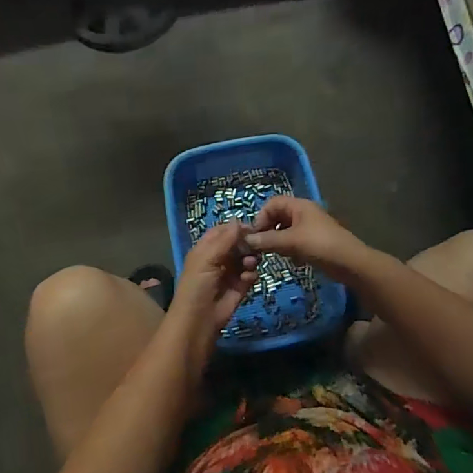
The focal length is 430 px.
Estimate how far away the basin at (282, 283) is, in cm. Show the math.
Opposite edges: (223, 141), (278, 349)
Real span ≈ 30.8 cm
Span in the image = sqrt((278 - 223)^2 + (349 - 141)^2) = 215 px
Distance from the camera = focal length * real span / span in the image = 430 * 30.8 / 215 = 61.6 cm
